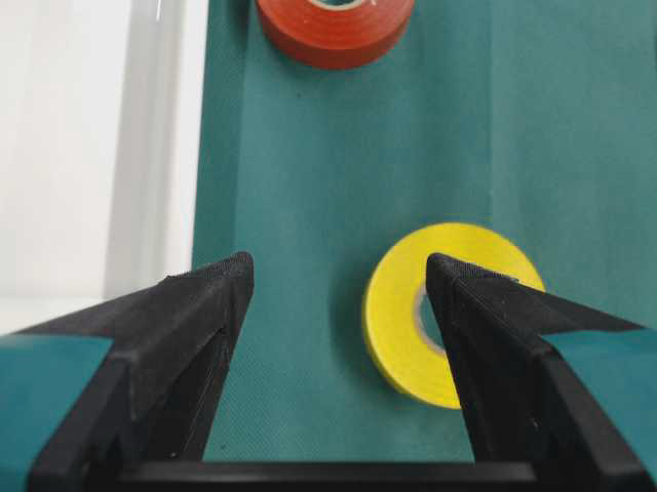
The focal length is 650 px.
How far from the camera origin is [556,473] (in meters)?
0.086

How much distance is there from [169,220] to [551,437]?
17.5cm

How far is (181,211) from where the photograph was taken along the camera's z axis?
23.9 centimetres

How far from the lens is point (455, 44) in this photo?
305mm

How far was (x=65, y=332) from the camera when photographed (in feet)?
0.342

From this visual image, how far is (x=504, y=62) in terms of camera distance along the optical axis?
11.99 inches

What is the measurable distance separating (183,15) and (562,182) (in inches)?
7.01

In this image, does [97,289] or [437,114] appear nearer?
[97,289]

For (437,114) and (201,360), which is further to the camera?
(437,114)

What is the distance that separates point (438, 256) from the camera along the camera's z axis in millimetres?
154

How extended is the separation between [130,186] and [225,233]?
0.150 feet

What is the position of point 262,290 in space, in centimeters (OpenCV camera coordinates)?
(-2.3, 2.1, 27.5)

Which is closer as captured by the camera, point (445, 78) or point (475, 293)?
point (475, 293)

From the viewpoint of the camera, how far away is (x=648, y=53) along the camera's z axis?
309 millimetres

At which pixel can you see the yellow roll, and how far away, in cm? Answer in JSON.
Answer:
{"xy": [395, 309], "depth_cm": 25.8}

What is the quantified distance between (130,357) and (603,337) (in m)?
0.070

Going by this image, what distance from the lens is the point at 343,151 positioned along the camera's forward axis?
0.291 meters

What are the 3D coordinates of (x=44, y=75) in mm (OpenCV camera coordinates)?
(-121, -74, 290)
